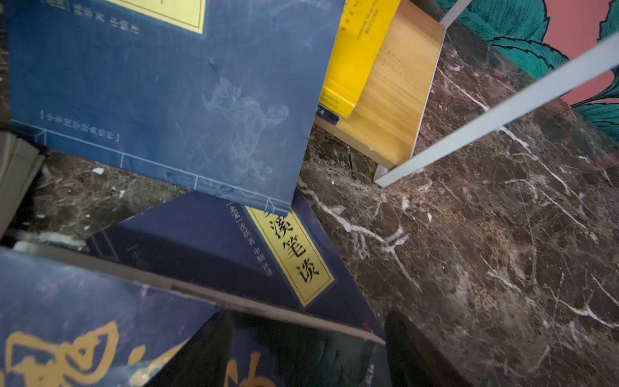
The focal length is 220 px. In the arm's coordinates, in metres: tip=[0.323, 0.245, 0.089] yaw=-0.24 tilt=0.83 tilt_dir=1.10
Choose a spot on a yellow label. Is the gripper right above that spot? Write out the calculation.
Yellow label: pixel (284, 234)
Going straight down, the gripper lands at: (289, 314)
Offset right in the picture ~ 0.000 m
Offset up in the picture ~ 0.047 m
Picture right, in the arm's axes = (cos(yaw), sin(yaw)) = (cos(-0.24), sin(-0.24)) = (0.971, -0.238)
Picture up, in the arm's axes = (-sin(yaw), cos(yaw)) = (0.238, 0.971)
Move = offset right * picture right + offset up * picture up = 0.000 * (0.971, -0.238) + 0.047 * (0.238, 0.971) = (0.011, 0.046) m
Target = tip + move = (0.323, 0.245) + (0.011, 0.046) = (0.334, 0.291) m
Distance to move = sqrt(0.011**2 + 0.046**2) = 0.047 m
Lined up (within 0.02 m)? 0.047 >= 0.02, so no
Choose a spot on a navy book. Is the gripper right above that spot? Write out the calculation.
Navy book: pixel (254, 254)
Going straight down, the gripper lands at: (289, 314)
Offset right in the picture ~ -0.021 m
Offset up in the picture ~ 0.033 m
Picture right, in the arm's axes = (cos(yaw), sin(yaw)) = (cos(-0.24), sin(-0.24)) = (0.971, -0.238)
Picture up, in the arm's axes = (-sin(yaw), cos(yaw)) = (0.238, 0.971)
Move = offset right * picture right + offset up * picture up = -0.021 * (0.971, -0.238) + 0.033 * (0.238, 0.971) = (-0.013, 0.037) m
Target = tip + move = (0.323, 0.245) + (-0.013, 0.037) = (0.310, 0.282) m
Distance to move = sqrt((-0.013)**2 + 0.037**2) = 0.039 m
Lined up (within 0.02 m)? 0.039 >= 0.02, so no
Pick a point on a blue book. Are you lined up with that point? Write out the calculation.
Blue book: pixel (175, 90)
Going straight down, the gripper lands at: (289, 314)
Offset right in the picture ~ -0.077 m
Offset up in the picture ~ 0.121 m
Picture right, in the arm's axes = (cos(yaw), sin(yaw)) = (cos(-0.24), sin(-0.24)) = (0.971, -0.238)
Picture up, in the arm's axes = (-sin(yaw), cos(yaw)) = (0.238, 0.971)
Move = offset right * picture right + offset up * picture up = -0.077 * (0.971, -0.238) + 0.121 * (0.238, 0.971) = (-0.046, 0.136) m
Target = tip + move = (0.323, 0.245) + (-0.046, 0.136) = (0.277, 0.381) m
Distance to move = sqrt((-0.046)**2 + 0.136**2) = 0.144 m
Lined up (within 0.02 m)? 0.144 >= 0.02, so no
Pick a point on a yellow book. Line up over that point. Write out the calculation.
Yellow book: pixel (368, 15)
Going straight down, the gripper lands at: (289, 314)
Offset right in the picture ~ 0.052 m
Offset up in the picture ~ 0.200 m
Picture right, in the arm's axes = (cos(yaw), sin(yaw)) = (cos(-0.24), sin(-0.24)) = (0.971, -0.238)
Picture up, in the arm's axes = (-sin(yaw), cos(yaw)) = (0.238, 0.971)
Move = offset right * picture right + offset up * picture up = 0.052 * (0.971, -0.238) + 0.200 * (0.238, 0.971) = (0.098, 0.182) m
Target = tip + move = (0.323, 0.245) + (0.098, 0.182) = (0.421, 0.427) m
Distance to move = sqrt(0.098**2 + 0.182**2) = 0.207 m
Lined up before moving (within 0.02 m)? 0.207 >= 0.02, so no
